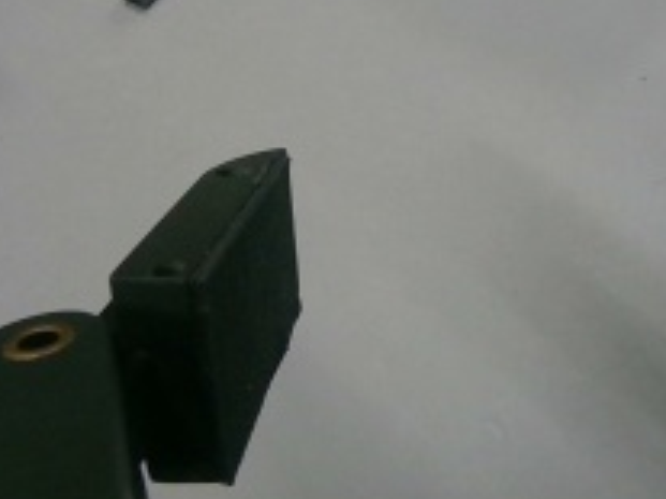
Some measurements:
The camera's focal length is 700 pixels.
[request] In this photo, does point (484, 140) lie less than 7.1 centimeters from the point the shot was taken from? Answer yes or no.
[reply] No
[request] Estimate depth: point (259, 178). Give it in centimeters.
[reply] About 9.4 centimeters
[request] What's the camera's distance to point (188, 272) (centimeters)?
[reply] About 7.4 centimeters
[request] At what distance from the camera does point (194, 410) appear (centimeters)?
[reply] About 7.7 centimeters
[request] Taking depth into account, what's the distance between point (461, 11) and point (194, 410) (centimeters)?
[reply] About 15.0 centimeters
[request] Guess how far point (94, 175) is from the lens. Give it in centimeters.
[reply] About 22.6 centimeters
